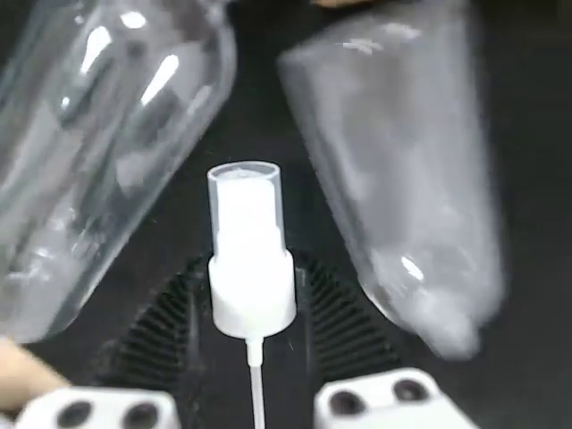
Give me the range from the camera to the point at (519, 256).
15.5 centimetres from the camera.
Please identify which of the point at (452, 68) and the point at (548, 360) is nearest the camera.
The point at (452, 68) is the nearer one.
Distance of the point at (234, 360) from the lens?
Somewhere near 16.0 centimetres.
